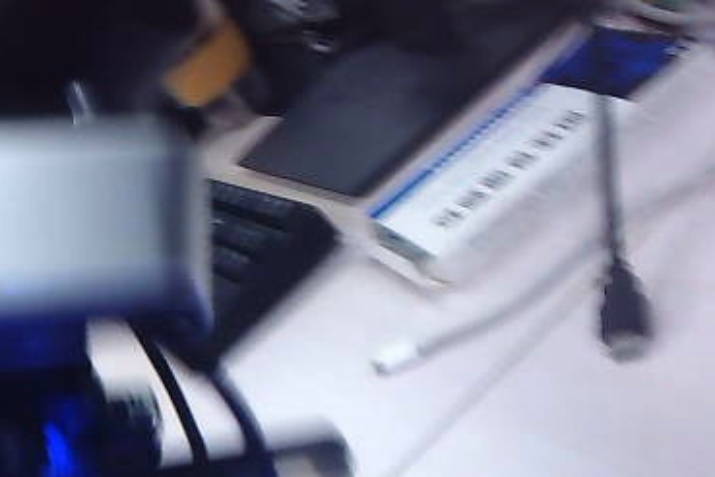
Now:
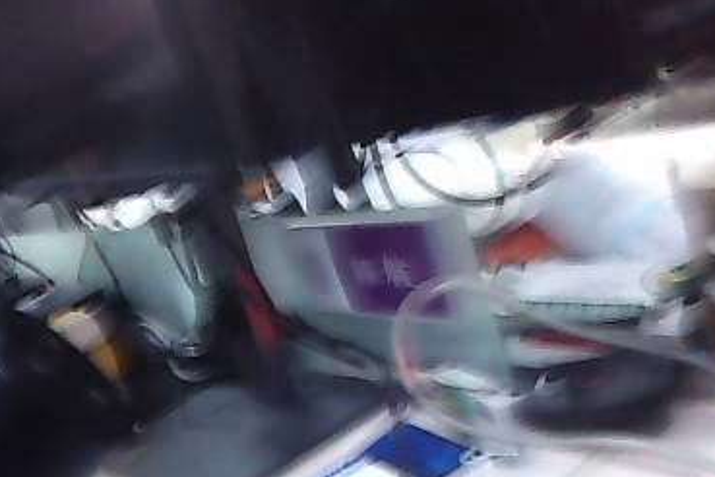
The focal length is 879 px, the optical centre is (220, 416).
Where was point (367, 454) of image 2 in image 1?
[550, 75]
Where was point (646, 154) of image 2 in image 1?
out of view
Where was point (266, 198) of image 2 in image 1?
out of view
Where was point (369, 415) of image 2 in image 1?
[549, 35]
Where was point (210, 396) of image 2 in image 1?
[353, 63]
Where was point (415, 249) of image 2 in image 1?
out of view
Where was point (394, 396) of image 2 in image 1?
[580, 4]
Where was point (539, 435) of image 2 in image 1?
out of view
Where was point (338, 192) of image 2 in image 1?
out of view
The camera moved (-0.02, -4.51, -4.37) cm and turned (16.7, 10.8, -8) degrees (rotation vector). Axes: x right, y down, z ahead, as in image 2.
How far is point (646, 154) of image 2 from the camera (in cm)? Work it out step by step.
Same point in image 1: out of view, so can't triangulate
Depth: about 66.7 cm
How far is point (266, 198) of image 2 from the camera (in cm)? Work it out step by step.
Same point in image 1: out of view, so can't triangulate
Depth: about 81.7 cm
